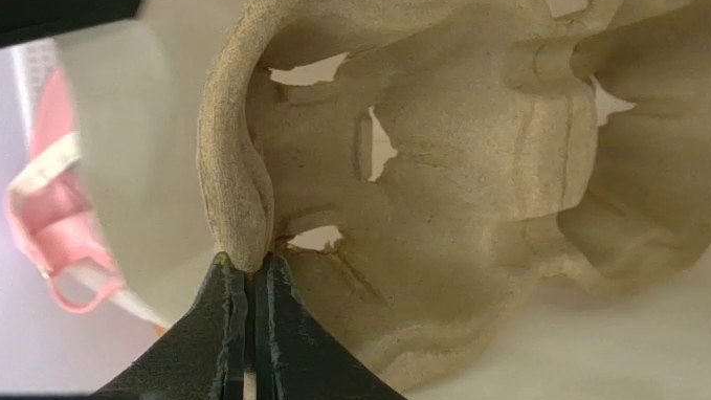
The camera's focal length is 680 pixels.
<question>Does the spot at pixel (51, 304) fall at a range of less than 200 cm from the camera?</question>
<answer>Yes.</answer>
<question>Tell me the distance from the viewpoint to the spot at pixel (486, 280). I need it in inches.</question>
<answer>Approximately 6.6 in.</answer>
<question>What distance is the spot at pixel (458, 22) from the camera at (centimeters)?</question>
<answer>Somewhere near 15.2 cm.</answer>
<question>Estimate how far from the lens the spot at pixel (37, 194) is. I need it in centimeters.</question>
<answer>Looks like 69.9 cm.</answer>
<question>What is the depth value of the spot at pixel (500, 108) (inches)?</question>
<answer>Somewhere near 6.3 in.</answer>
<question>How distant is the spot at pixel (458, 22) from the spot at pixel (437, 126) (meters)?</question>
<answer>approx 0.025 m</answer>
